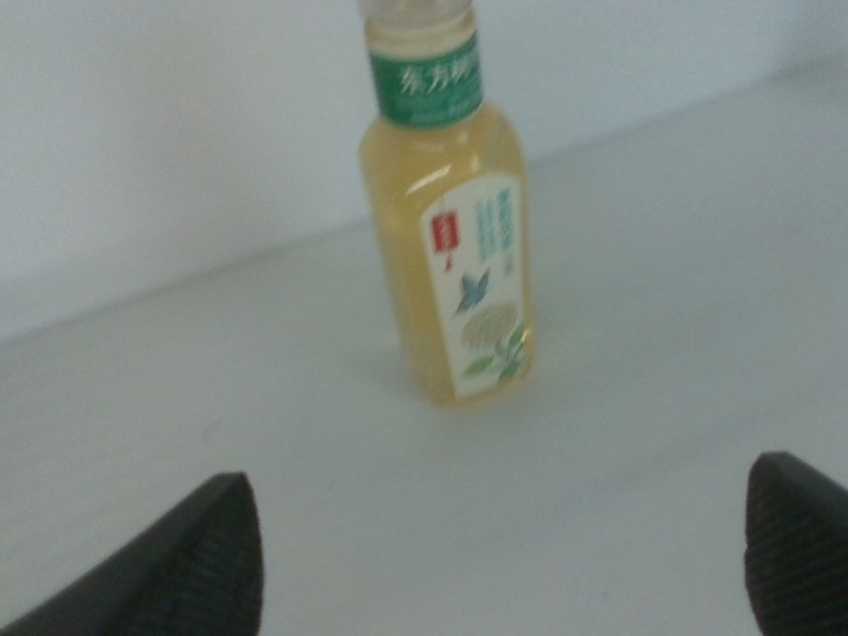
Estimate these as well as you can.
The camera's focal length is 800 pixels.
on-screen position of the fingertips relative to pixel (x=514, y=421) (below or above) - Below.
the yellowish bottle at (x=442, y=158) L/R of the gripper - Left.
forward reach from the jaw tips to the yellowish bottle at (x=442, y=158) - 7.5 in.
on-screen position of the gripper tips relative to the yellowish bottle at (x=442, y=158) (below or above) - Below.
